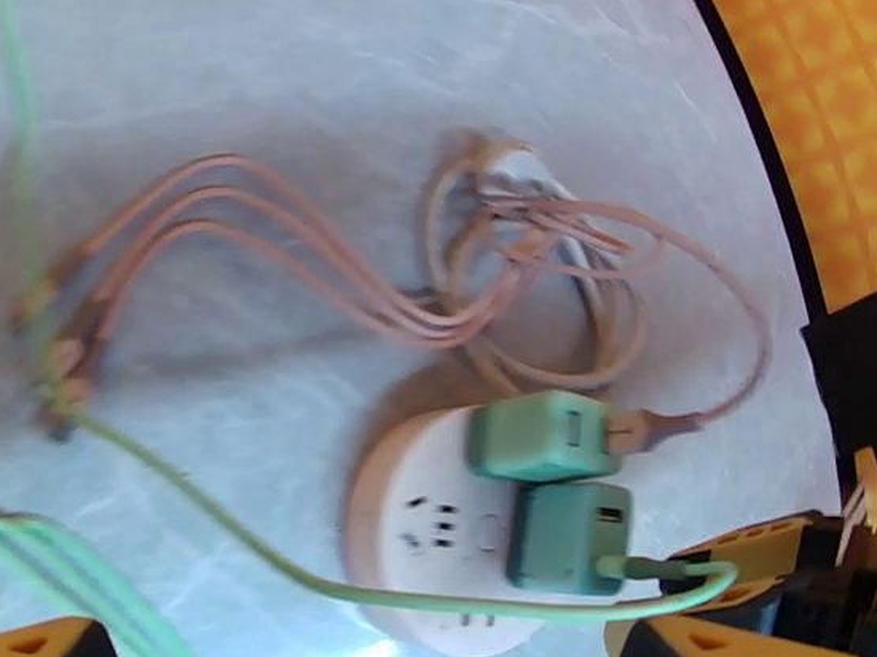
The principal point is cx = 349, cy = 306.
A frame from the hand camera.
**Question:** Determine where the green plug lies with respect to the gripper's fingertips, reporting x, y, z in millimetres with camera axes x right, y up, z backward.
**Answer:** 73, -30, -131

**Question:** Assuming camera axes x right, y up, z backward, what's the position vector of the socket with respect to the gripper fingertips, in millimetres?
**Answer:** 19, -37, -140

